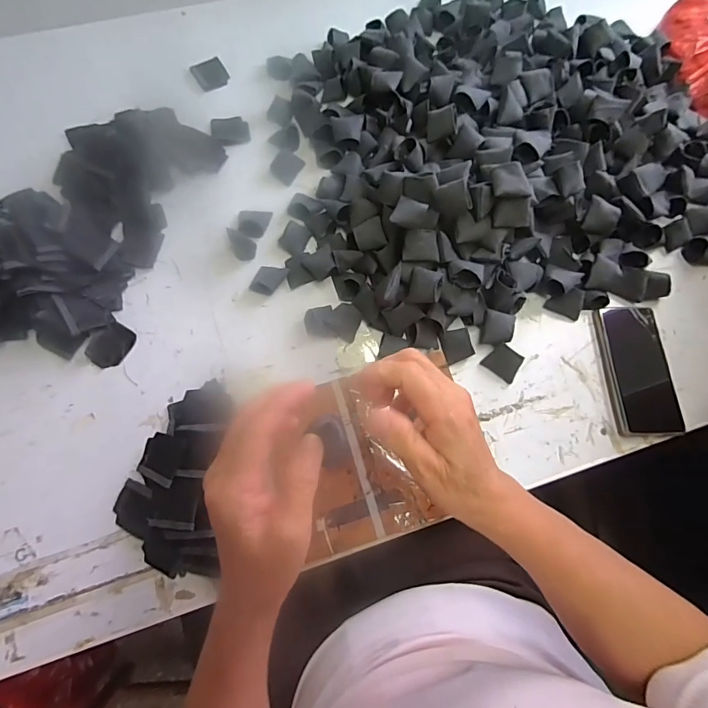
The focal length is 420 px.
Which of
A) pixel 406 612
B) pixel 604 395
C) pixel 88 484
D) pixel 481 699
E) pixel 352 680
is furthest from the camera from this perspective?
pixel 604 395

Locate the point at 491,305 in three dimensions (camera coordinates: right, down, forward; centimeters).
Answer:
(17.1, -6.0, 52.1)

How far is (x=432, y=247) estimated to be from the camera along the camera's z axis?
48.0 centimetres

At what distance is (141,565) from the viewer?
1.421 ft

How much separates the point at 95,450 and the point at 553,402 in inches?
20.97

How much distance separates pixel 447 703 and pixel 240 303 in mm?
440

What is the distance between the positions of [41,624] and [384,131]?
2.287ft

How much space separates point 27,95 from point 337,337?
0.893 m

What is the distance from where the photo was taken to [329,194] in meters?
0.569

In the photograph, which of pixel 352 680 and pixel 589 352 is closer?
pixel 352 680

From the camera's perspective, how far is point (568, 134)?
1.857 feet

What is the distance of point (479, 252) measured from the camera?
0.499 metres

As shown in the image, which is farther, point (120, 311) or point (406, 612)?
point (120, 311)

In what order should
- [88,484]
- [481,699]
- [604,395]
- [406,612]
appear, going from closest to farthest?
1. [481,699]
2. [406,612]
3. [88,484]
4. [604,395]

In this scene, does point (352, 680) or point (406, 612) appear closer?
point (352, 680)

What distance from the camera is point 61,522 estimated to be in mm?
445

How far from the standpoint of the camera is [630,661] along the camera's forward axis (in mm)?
276

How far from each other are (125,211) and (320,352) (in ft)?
1.062

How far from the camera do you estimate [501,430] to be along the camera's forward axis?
489mm

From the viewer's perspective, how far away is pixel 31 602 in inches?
16.58

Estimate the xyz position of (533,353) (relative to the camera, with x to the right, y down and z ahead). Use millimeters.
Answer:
(224, -1, 522)

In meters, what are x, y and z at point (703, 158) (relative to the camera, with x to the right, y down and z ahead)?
(0.491, -0.276, 0.588)

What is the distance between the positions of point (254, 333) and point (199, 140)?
11.86 inches
